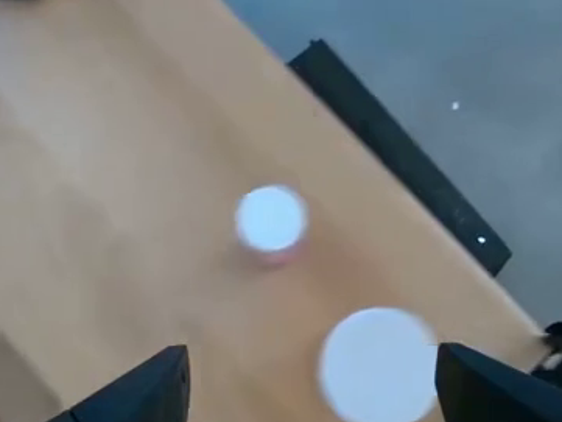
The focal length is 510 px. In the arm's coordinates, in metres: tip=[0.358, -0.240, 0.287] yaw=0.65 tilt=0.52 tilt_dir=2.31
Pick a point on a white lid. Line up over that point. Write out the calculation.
White lid: at (379, 349)
Spot straight below the gripper: (313, 362)
Error right in the picture ≈ 0.024 m
Error up in the picture ≈ 0.005 m
Picture right, in the arm's axes = (cos(yaw), sin(yaw)) = (cos(0.65), sin(0.65)) = (0.796, 0.605)
Picture up, in the arm's axes = (-sin(yaw), cos(yaw)) = (-0.605, 0.796)
Move = error right · picture right + error up · picture up = 0.024 · (0.796, 0.605) + 0.005 · (-0.605, 0.796) = (0.016, 0.018) m
New position = tip + move = (0.358, -0.240) + (0.016, 0.018) = (0.374, -0.222) m
Distance to move = √(0.016² + 0.018²) = 0.024 m
Lined up before the move (within 0.02 m)? 0.024 ≥ 0.02, so no
